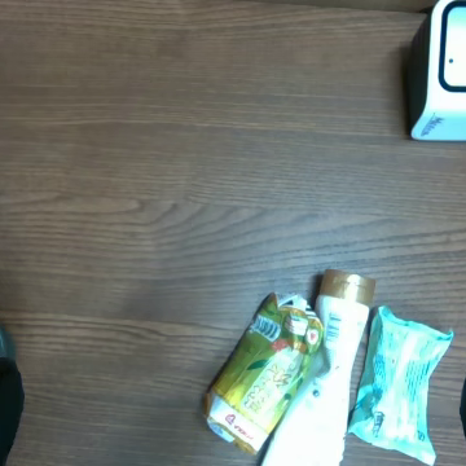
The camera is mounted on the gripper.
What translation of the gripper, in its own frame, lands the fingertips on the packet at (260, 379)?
right 2.3cm, down 20.0cm, forward 20.0cm

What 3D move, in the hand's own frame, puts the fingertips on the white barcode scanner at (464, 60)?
right 22.1cm, up 4.6cm, forward 36.5cm

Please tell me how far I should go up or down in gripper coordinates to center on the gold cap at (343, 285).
down 13.4cm

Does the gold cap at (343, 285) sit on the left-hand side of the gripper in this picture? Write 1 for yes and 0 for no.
0

